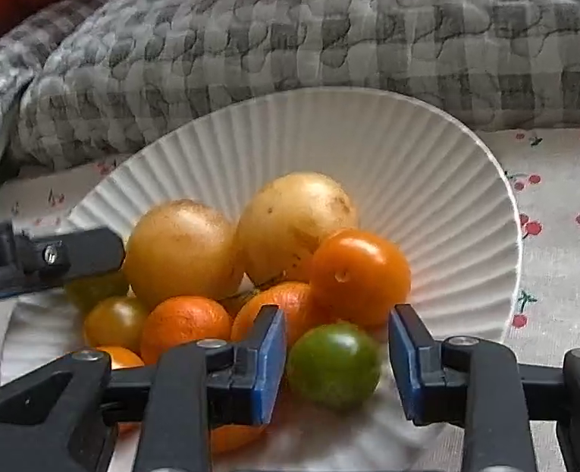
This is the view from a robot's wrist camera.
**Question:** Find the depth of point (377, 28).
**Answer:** Looks like 27.1 cm.

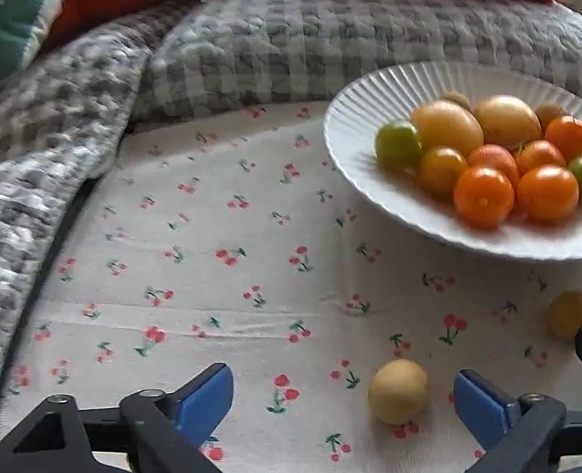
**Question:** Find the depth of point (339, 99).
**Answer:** Looks like 26.9 cm.

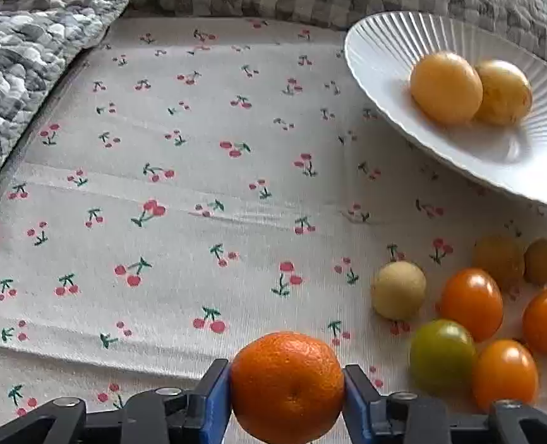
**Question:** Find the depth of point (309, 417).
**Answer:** Looks like 12.7 cm.

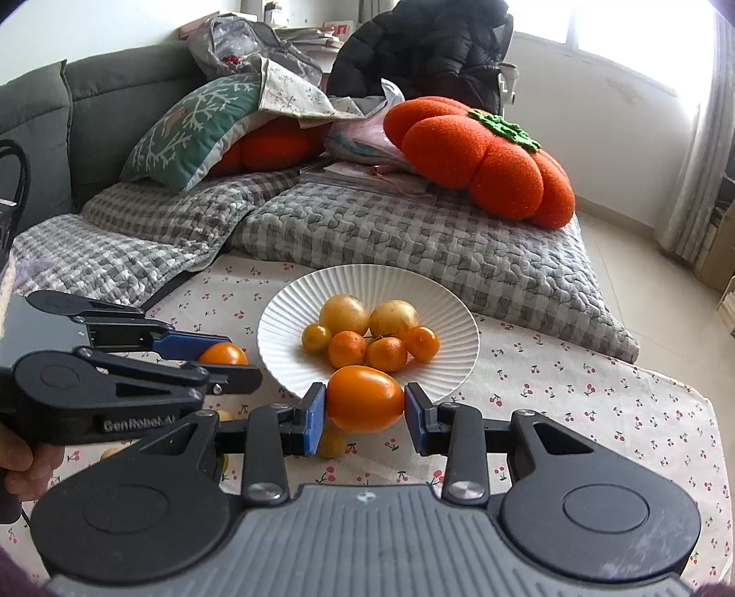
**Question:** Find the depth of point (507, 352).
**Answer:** Looks like 35.6 cm.

